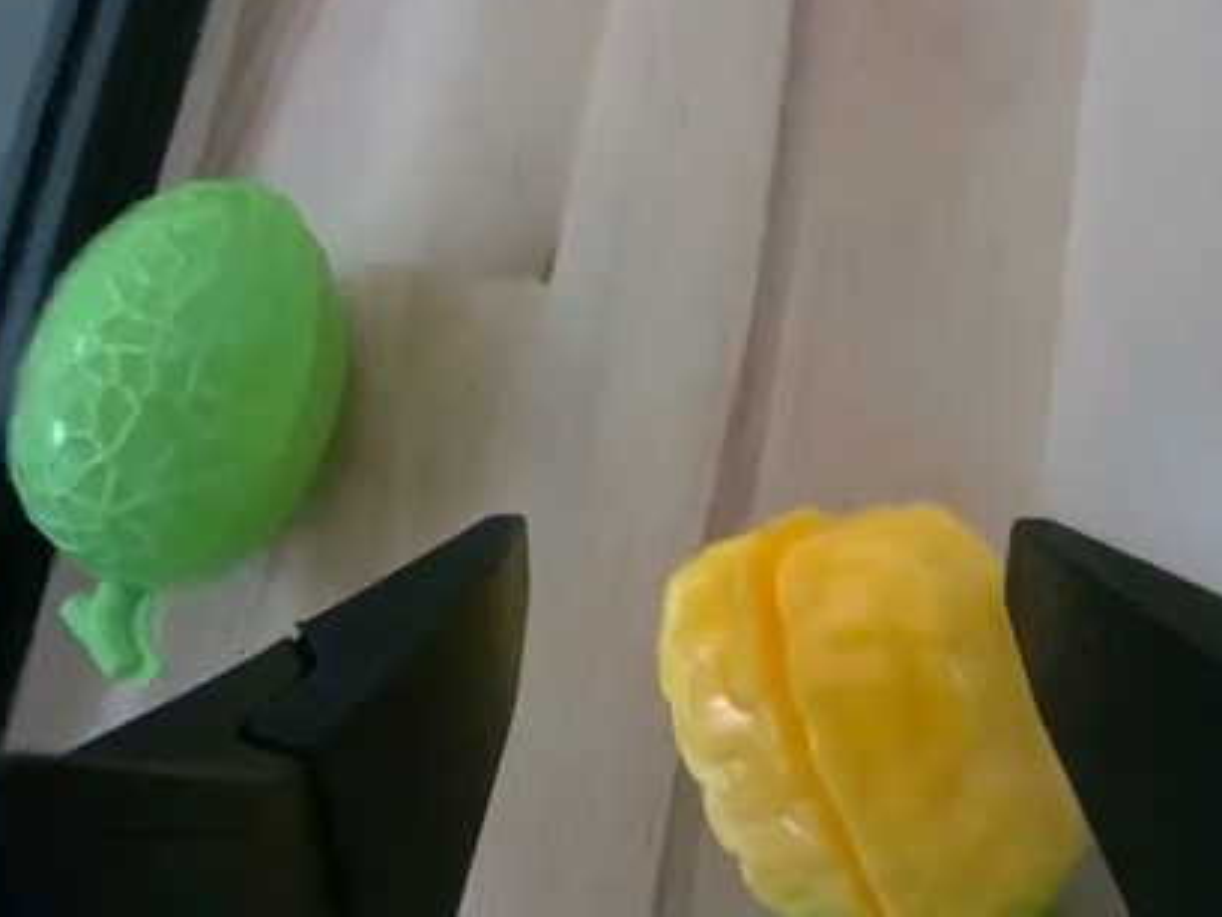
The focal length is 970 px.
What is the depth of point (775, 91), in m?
0.175
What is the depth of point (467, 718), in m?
0.084
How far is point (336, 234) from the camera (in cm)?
19.4
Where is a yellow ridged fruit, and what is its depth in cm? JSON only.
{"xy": [870, 709], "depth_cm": 11.0}
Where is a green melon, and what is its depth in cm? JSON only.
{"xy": [177, 386], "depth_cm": 14.3}
